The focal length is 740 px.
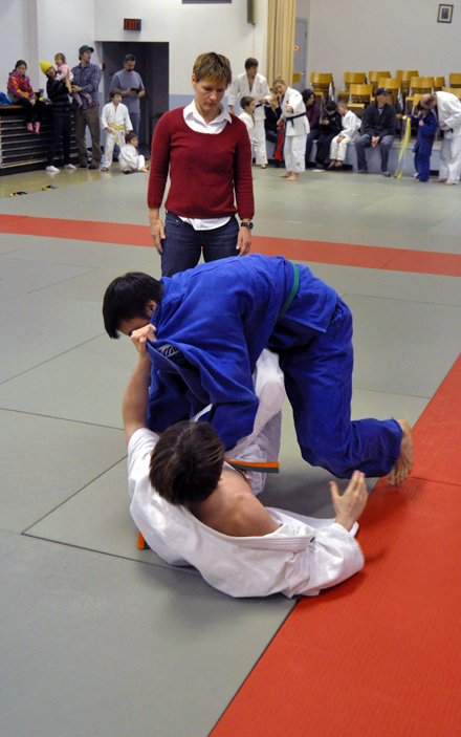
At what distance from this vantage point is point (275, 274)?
2500 millimetres

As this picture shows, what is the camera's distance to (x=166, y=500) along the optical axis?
7.04 feet

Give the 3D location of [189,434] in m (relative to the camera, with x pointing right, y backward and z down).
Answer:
(-0.12, -2.09, 0.19)

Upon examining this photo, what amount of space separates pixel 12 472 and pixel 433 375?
2389mm

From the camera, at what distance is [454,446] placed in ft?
11.0

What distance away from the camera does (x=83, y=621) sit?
2.17m

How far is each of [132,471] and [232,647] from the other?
639 mm

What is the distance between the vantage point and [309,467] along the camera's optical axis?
3.17 metres

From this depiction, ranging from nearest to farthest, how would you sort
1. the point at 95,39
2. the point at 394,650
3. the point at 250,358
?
the point at 394,650 < the point at 250,358 < the point at 95,39

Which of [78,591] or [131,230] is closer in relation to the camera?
[78,591]

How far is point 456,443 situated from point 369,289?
283cm

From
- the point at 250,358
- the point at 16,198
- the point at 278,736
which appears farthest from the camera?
the point at 16,198

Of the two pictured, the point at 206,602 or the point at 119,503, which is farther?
the point at 119,503

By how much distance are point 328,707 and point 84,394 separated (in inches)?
91.9

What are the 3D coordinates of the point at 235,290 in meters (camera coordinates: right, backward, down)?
(0.01, -2.34, -0.25)

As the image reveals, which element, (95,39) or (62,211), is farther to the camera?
(95,39)

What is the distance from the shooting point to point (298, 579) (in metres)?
2.26

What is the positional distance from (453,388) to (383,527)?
1.52m

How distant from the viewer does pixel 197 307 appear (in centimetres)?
234

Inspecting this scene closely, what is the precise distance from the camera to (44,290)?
18.9ft

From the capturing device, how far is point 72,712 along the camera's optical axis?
1834 mm

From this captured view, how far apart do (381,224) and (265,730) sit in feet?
25.5

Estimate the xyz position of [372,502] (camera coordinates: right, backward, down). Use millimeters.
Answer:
(558, -2895, 527)
